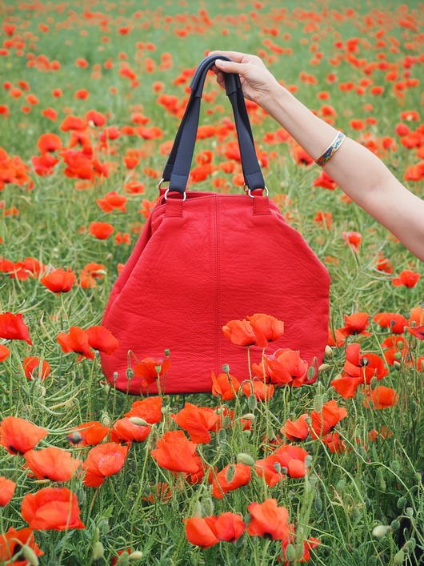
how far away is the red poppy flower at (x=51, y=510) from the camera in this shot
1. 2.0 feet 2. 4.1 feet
2
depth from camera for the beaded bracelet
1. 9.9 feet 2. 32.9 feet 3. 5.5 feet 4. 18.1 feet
3
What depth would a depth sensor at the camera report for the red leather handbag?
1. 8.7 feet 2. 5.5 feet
2
